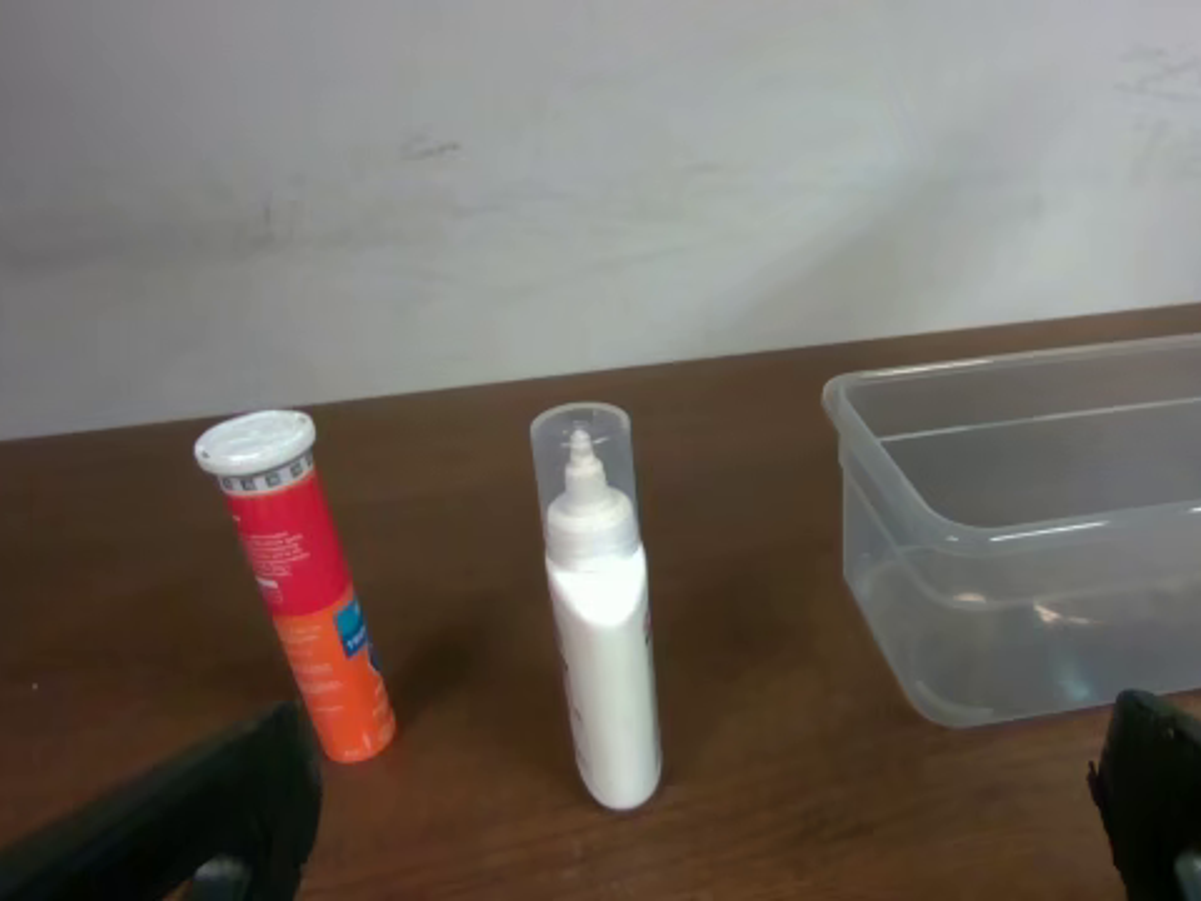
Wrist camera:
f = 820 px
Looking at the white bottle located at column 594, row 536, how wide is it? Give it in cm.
2.8 cm
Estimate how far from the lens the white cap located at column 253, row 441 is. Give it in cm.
25.0 cm
